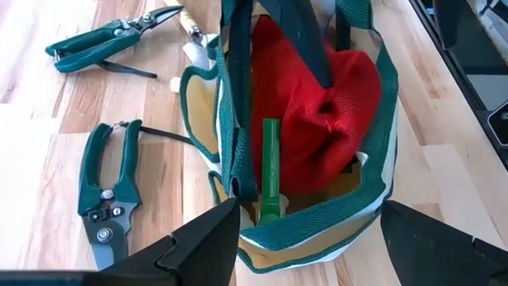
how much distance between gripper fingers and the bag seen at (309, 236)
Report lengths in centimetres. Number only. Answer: 3.7
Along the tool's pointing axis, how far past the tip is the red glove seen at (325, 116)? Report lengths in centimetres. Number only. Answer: 6.3
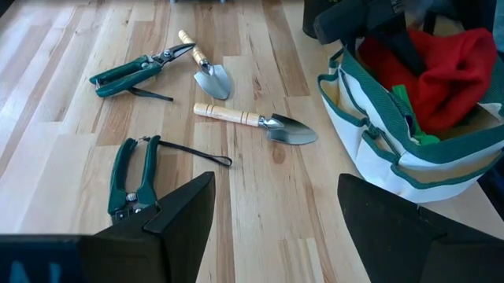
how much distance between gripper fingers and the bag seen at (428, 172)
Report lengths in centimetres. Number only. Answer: 18.9
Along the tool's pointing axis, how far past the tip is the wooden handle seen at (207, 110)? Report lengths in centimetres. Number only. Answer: 25.7
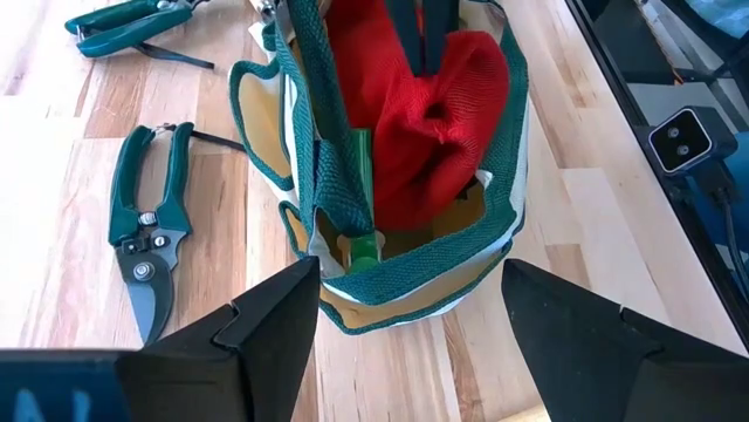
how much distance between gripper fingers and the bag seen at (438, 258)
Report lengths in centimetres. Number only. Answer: 3.7
